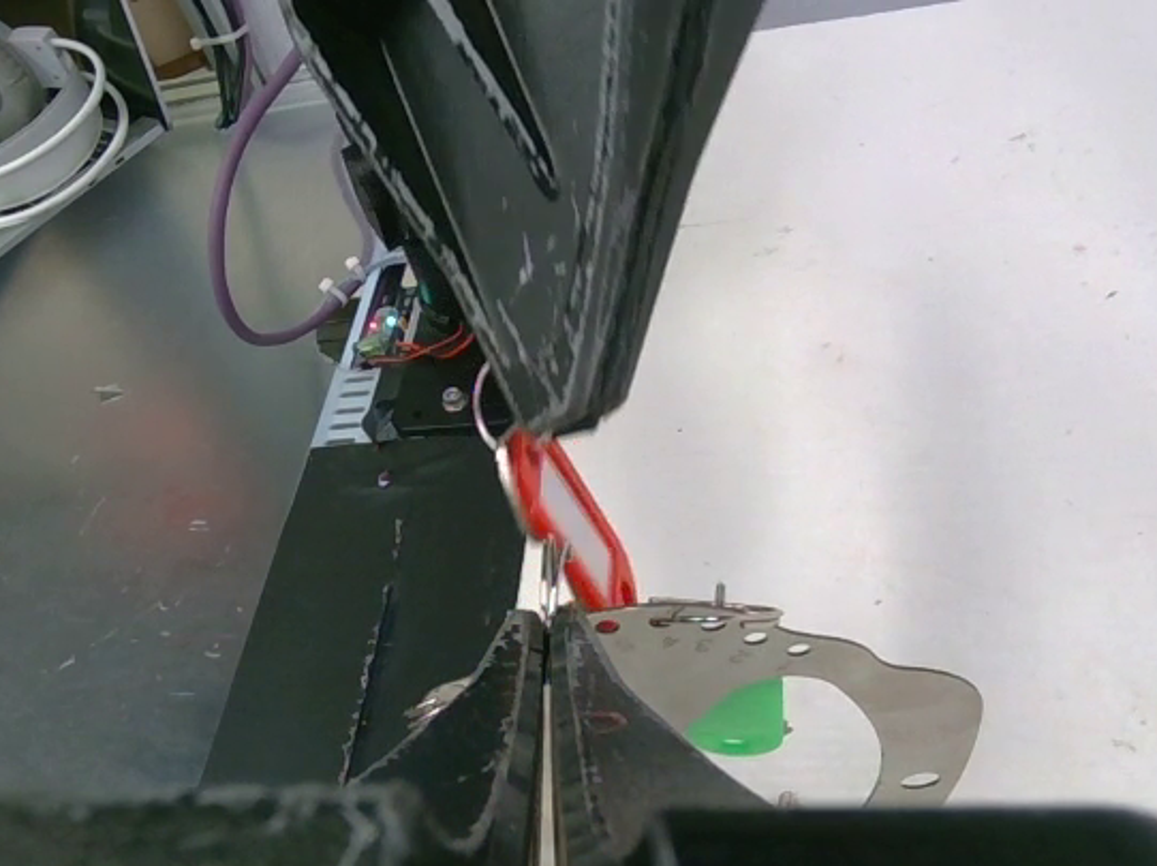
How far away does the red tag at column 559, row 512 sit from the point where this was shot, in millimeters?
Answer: 155
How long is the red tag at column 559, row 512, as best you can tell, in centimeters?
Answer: 3.5
